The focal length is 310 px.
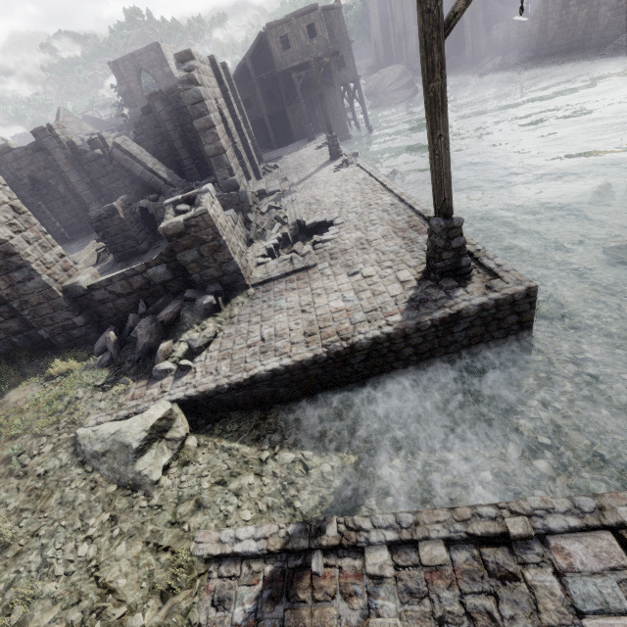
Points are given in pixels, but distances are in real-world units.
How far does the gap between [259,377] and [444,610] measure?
4098mm

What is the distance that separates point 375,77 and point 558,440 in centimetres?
5700

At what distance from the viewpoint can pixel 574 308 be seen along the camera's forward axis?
285 inches

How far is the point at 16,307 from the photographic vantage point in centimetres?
839

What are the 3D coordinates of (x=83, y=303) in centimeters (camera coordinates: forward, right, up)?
(891, -653, 29)

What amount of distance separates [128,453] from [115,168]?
20443 millimetres

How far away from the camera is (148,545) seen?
4445 mm

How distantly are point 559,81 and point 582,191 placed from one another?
67.9 feet

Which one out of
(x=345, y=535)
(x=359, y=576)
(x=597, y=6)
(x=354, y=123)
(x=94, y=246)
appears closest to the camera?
(x=359, y=576)

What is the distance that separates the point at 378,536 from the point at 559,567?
187 cm

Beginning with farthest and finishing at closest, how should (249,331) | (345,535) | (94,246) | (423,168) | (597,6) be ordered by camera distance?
1. (597,6)
2. (423,168)
3. (94,246)
4. (249,331)
5. (345,535)

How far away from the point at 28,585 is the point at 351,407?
5.28m

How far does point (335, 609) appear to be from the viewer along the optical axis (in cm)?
356

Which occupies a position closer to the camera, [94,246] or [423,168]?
[94,246]

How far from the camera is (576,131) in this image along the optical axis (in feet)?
53.8

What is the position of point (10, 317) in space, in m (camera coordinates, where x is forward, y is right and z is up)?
(8.90, -8.61, -0.13)

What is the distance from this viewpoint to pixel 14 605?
3.97 metres

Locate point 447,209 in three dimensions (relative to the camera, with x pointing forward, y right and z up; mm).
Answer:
(5957, 2541, 1983)

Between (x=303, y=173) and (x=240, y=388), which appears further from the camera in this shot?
(x=303, y=173)

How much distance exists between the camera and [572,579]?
125 inches

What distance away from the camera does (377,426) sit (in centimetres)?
586

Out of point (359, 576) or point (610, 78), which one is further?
point (610, 78)

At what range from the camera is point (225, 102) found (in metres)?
18.0
